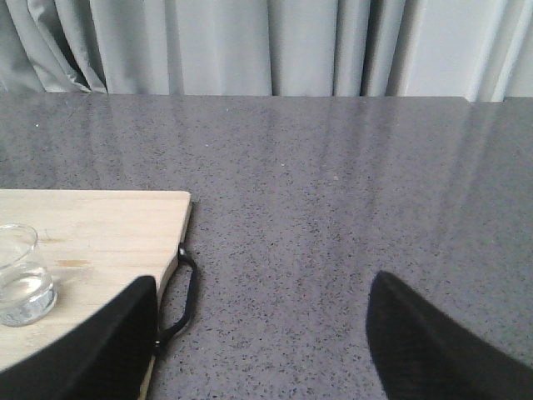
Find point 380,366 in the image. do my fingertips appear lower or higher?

The fingertips are higher in the image.

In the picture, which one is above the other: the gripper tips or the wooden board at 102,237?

The wooden board at 102,237 appears above the gripper tips in the picture.

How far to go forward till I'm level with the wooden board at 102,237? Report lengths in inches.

9.9 in ahead.

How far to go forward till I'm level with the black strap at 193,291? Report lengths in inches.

7.8 in ahead.

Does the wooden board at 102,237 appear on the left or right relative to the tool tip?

Easy: left.

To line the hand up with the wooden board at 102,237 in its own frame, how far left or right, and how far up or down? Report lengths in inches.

Go 6.1 in left and 4.2 in down.

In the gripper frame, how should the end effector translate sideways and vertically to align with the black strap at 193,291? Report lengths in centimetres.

Move the gripper 6.2 cm left and 13.1 cm down.

